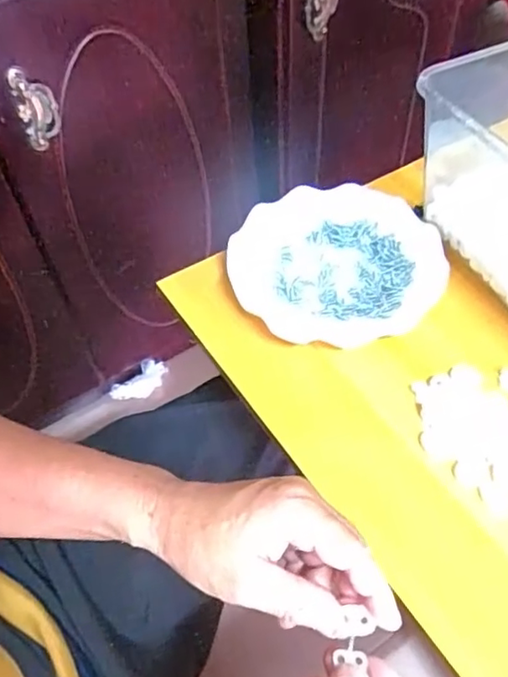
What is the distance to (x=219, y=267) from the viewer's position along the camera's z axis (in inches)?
21.23

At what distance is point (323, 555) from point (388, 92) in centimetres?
78.6

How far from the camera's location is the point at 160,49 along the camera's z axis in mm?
693

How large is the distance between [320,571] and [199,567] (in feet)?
0.248

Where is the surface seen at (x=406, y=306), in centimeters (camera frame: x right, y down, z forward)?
(12.6, -2.6, 48.4)

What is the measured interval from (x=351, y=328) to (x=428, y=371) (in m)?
0.071

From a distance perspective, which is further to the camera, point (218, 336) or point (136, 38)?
point (136, 38)

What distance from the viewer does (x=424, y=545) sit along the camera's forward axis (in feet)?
1.289

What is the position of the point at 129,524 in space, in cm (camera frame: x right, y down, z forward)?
(-7.0, 10.6, 33.5)

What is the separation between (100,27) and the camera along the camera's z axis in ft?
2.100

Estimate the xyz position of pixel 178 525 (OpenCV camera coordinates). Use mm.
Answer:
(-41, 103, 322)

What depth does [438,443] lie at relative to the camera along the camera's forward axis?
42.2 cm

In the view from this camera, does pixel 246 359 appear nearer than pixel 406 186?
Yes

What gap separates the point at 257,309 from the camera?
499mm

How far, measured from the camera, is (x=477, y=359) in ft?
1.500

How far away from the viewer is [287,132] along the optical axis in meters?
0.894

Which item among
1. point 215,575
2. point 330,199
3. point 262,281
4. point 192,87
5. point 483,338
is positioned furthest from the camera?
point 192,87

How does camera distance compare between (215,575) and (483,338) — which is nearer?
(215,575)

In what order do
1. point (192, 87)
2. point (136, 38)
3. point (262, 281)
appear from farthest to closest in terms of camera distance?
point (192, 87) > point (136, 38) > point (262, 281)

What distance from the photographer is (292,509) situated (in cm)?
31.2

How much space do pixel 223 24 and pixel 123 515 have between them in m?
0.609

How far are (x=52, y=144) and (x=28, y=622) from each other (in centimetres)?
50.5

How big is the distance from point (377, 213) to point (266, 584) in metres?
0.367
